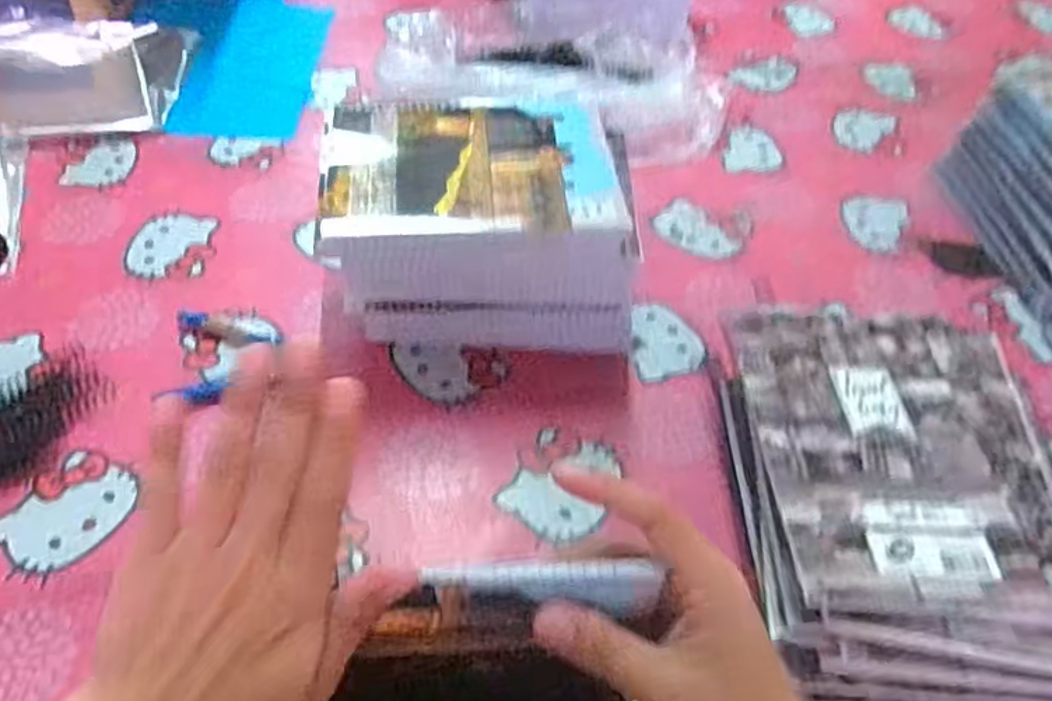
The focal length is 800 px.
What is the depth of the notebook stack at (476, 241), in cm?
59.7
